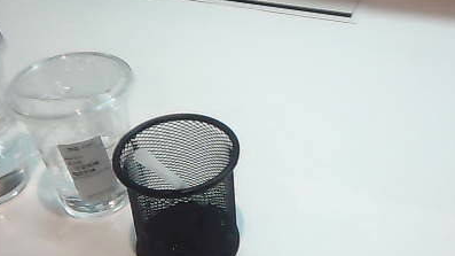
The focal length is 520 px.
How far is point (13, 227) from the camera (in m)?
0.45
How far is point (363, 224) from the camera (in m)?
0.44
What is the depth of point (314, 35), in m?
0.72
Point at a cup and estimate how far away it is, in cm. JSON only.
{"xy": [68, 98], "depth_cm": 38.8}
